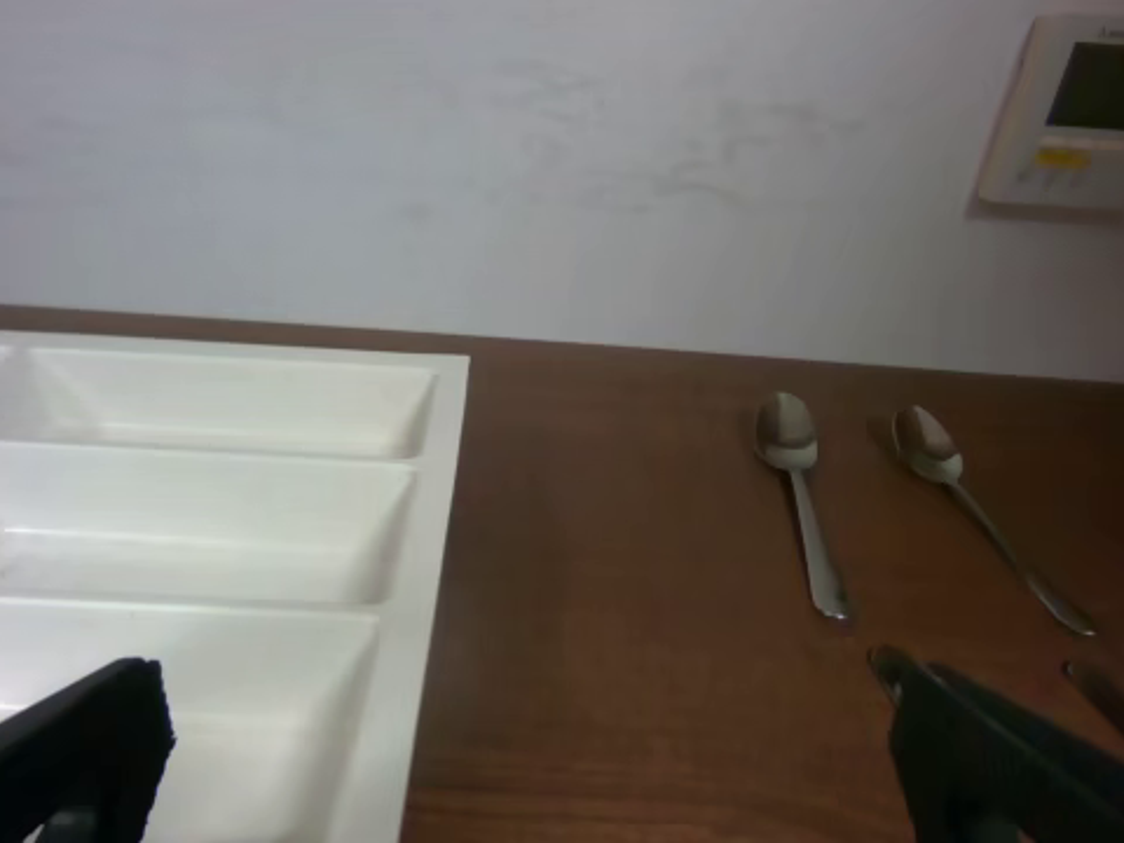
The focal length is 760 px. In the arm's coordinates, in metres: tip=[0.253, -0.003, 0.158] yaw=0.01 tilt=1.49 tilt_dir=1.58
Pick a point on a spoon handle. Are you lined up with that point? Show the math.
Spoon handle: at (1057, 605)
Where the gripper would land if lowered straight down: below the image
Gap right in the image ≈ 0.280 m
Gap up in the image ≈ 0.222 m
Image right, in the arm's axes = (cos(yaw), sin(yaw)) = (cos(0.01), sin(0.01)) = (1.000, 0.010)
Image up, in the arm's axes = (-sin(yaw), cos(yaw)) = (-0.010, 1.000)
Move = gap right × image right + gap up × image up = 0.280 × (1.000, 0.010) + 0.222 × (-0.010, 1.000) = (0.278, 0.225) m
New position = tip + move = (0.253, -0.003) + (0.278, 0.225) = (0.531, 0.222) m
Distance to move = √(0.278² + 0.225²) = 0.358 m
Lined up (within 0.02 m)? 0.358 ≥ 0.02, so no
